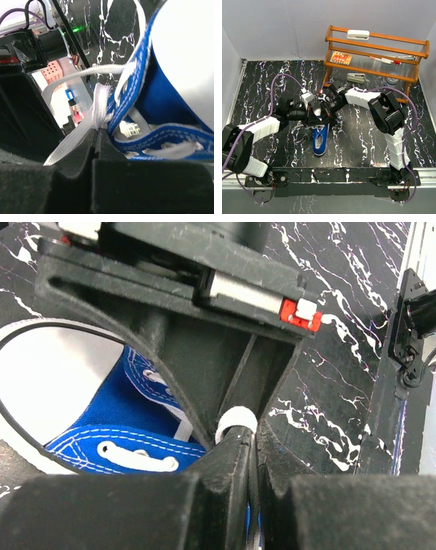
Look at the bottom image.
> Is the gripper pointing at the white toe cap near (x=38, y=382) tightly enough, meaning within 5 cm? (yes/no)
no
